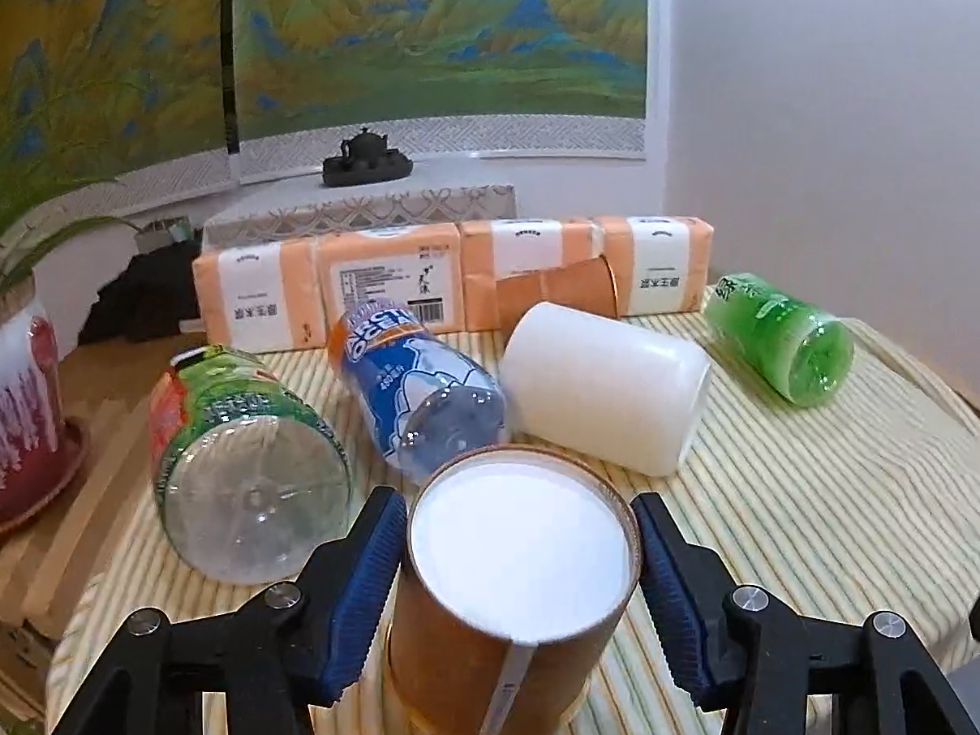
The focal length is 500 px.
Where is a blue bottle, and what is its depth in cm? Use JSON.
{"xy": [418, 389], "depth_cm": 21.7}
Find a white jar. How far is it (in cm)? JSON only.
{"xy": [604, 389], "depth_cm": 23.2}
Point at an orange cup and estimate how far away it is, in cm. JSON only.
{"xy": [507, 633], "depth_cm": 8.2}
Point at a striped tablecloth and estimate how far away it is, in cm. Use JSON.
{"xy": [799, 527], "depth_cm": 21.4}
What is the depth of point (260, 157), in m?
1.459
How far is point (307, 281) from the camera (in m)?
0.362
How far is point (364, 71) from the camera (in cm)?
140.1
